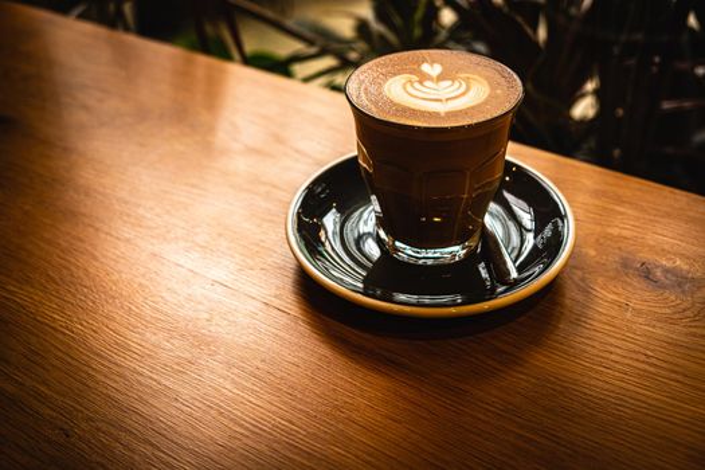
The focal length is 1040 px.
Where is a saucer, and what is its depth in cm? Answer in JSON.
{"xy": [418, 286], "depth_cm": 49.3}
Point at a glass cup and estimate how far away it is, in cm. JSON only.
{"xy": [431, 147], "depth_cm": 47.0}
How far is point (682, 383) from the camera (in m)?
0.454
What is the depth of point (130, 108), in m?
0.664
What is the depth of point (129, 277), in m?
0.516
